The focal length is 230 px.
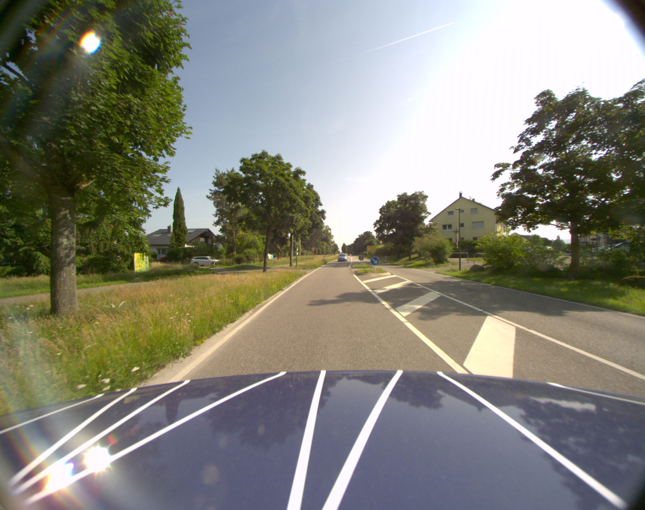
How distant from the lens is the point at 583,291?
28.3 ft

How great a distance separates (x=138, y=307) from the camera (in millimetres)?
6516

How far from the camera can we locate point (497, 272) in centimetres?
1402

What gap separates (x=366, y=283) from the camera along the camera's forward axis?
1234 centimetres

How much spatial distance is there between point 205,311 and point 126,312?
2.32 meters

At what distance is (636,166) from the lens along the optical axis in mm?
8341

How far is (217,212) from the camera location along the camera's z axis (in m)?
39.9

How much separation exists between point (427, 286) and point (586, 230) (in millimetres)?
6736

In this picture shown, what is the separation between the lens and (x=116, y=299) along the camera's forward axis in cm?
683

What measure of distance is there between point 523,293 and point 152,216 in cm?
1256

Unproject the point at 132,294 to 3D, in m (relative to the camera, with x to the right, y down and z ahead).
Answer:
(-6.02, 1.16, 7.11)

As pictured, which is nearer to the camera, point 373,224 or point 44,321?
point 44,321

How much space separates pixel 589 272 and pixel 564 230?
2.30 metres

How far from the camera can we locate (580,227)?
350 inches

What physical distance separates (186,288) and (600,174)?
15.8m

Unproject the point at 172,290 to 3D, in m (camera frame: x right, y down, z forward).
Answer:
(-5.50, 1.21, 8.22)

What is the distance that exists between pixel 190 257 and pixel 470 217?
5091 centimetres

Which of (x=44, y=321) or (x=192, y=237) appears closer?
(x=44, y=321)

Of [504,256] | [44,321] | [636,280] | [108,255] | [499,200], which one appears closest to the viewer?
[44,321]

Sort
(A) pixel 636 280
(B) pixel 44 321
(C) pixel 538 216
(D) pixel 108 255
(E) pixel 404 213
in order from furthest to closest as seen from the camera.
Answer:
(E) pixel 404 213, (D) pixel 108 255, (C) pixel 538 216, (A) pixel 636 280, (B) pixel 44 321

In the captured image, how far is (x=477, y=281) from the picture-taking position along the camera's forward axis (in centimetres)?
1207

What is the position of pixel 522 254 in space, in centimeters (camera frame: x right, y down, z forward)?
(1200, -16, 1369)

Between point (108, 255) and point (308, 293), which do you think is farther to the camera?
point (108, 255)
